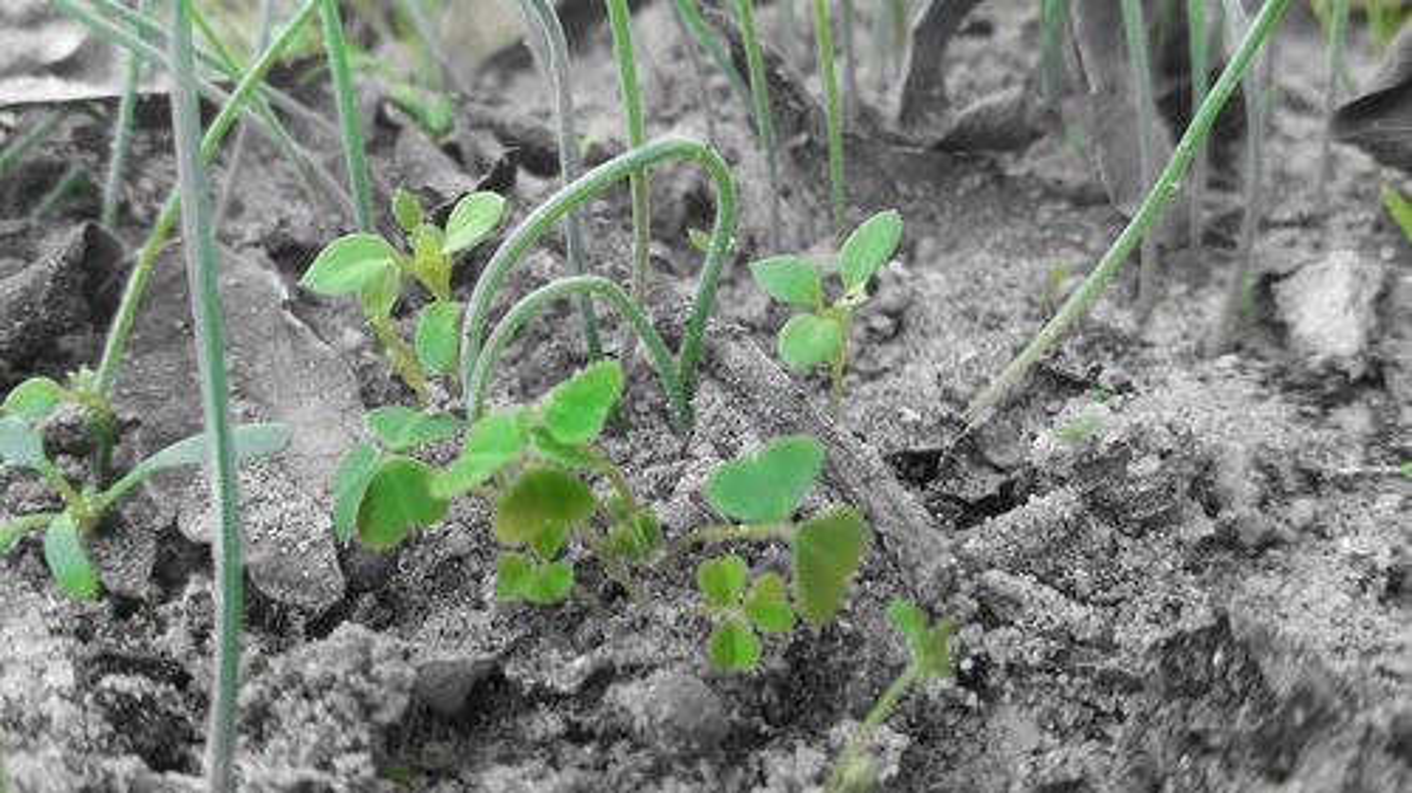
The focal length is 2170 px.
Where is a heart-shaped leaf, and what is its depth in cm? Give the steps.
Location: (766, 481)
Edges: (713, 506), (823, 452)
Size in pixels = √((823 − 713)² + (506 − 452)²) = 123 px
True size ≈ 1.3 cm
Distance = focal length × true size / size in pixels = 2170 × 1.3 / 123 = 22.9 cm
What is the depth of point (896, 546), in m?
0.26
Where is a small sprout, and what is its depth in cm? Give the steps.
Location: (811, 297)
Edges: (786, 362), (879, 213)
Size in pixels = √((879 − 786)² + (362 − 213)²) = 176 px
True size ≈ 2.1 cm
Distance = focal length × true size / size in pixels = 2170 × 2.1 / 176 = 25.9 cm
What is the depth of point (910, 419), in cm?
28.6
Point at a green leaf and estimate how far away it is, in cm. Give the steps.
Location: (241, 447)
Edges: (139, 464), (292, 436)
Size in pixels = √((292 − 139)² + (464 − 436)²) = 156 px
True size ≈ 1.8 cm
Distance = focal length × true size / size in pixels = 2170 × 1.8 / 156 = 25.0 cm
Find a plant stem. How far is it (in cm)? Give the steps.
Location: (583, 196)
Edges: (461, 325), (732, 193)
Size in pixels = √((732 − 461)² + (325 − 193)²) = 301 px
True size ≈ 3.4 cm
Distance = focal length × true size / size in pixels = 2170 × 3.4 / 301 = 24.5 cm
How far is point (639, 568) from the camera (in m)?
0.26
